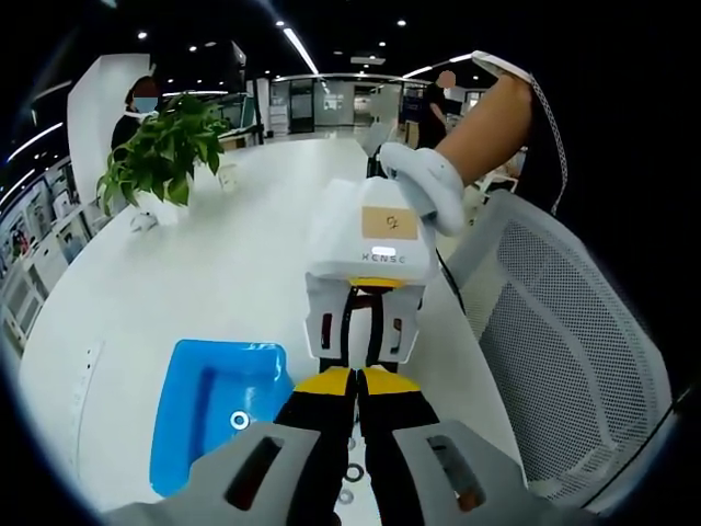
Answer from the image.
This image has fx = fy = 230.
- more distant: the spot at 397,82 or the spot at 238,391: the spot at 397,82
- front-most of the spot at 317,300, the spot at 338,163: the spot at 317,300
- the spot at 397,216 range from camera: 101 mm
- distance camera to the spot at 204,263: 356 mm
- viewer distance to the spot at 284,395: 173 mm
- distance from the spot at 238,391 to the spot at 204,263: 261 mm
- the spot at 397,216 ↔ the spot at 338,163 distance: 865 mm
